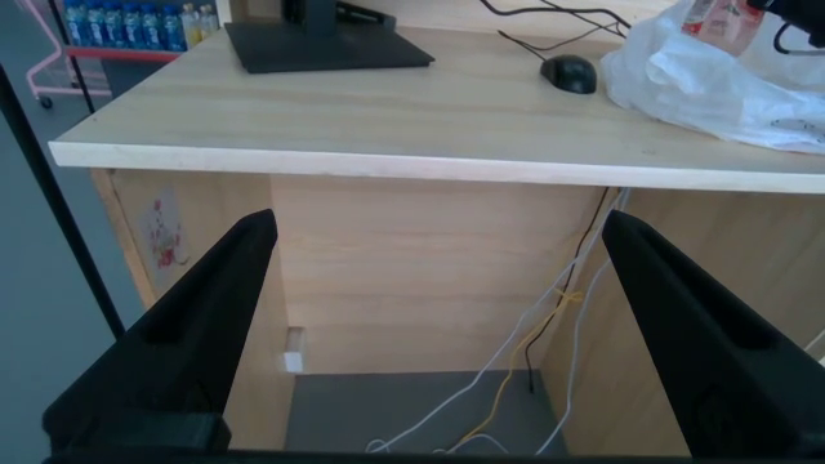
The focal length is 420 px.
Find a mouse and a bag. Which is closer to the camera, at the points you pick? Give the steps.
Mouse: at (569, 70), depth ≈ 49.4 cm
Bag: at (749, 98), depth ≈ 35.8 cm
Compare the depths: 35.8 < 49.4
Closer to the camera: bag
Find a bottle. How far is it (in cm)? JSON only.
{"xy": [175, 40], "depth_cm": 149.0}
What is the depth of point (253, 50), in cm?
45.9
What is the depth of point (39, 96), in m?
1.70
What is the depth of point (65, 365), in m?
1.13
